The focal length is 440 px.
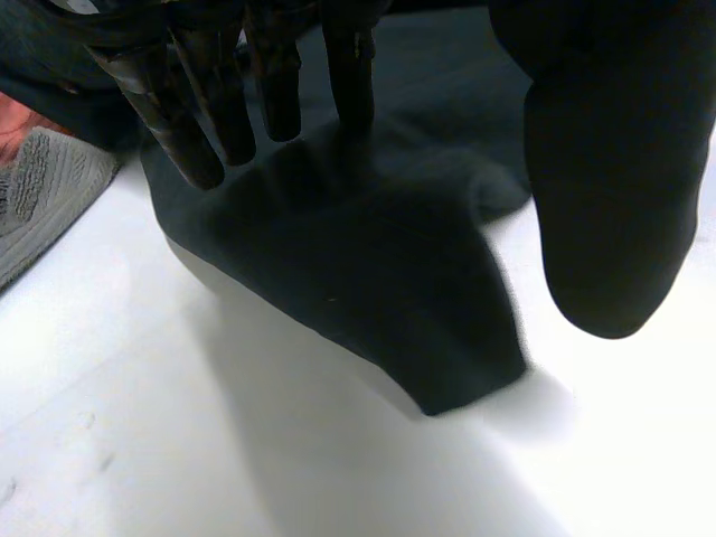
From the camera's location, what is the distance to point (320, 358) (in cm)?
16.6

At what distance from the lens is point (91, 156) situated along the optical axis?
11.66 inches

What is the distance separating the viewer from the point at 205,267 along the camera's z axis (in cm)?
21.2

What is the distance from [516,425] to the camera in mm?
136

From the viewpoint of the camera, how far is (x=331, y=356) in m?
0.163
